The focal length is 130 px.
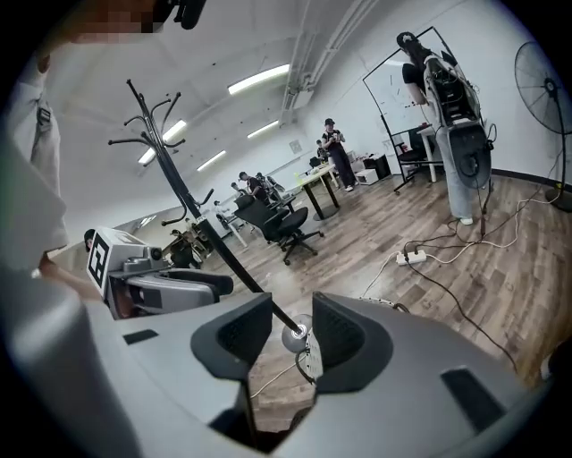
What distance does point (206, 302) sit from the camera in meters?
0.099

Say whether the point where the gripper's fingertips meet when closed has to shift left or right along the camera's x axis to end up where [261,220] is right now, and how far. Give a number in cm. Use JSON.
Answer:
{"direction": "left", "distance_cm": 37.4}

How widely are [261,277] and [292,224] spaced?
2.827 feet

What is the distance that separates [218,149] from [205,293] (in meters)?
5.903

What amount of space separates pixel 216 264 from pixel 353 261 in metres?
3.343

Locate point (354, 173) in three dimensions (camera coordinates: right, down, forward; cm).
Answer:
(171.9, -150.5, 329.6)

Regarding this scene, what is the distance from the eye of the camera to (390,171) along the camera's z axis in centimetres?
241.0

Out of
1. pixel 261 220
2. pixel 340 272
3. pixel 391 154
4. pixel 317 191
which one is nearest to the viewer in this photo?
pixel 340 272

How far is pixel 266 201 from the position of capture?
11.197 feet

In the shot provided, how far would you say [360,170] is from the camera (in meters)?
3.084

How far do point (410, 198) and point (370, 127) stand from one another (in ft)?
6.604

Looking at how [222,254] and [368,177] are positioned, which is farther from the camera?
[368,177]

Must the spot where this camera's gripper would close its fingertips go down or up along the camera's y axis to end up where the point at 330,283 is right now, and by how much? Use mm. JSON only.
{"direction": "down", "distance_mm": 420}

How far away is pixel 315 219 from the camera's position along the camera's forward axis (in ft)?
8.128

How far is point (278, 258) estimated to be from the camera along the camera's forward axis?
197.0 cm

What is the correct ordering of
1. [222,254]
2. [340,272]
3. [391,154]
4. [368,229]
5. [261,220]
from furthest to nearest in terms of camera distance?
1. [391,154]
2. [261,220]
3. [368,229]
4. [340,272]
5. [222,254]

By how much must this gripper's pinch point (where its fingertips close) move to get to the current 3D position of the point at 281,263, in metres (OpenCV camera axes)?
(-0.106, 0.414, 1.698)

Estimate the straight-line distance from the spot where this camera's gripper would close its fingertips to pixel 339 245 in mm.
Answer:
1508

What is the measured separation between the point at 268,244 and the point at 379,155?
302.5 centimetres

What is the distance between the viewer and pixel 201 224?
50.1 cm

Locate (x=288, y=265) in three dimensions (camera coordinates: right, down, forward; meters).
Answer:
(-0.026, 0.461, 1.694)

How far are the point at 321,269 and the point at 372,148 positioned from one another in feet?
10.192

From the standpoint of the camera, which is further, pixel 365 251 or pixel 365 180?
pixel 365 180

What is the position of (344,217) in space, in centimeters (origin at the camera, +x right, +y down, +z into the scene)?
(82.5, -17.2, 197.7)

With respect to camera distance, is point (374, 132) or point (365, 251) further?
point (374, 132)

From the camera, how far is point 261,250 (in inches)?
101.57

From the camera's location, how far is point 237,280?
2.011 metres
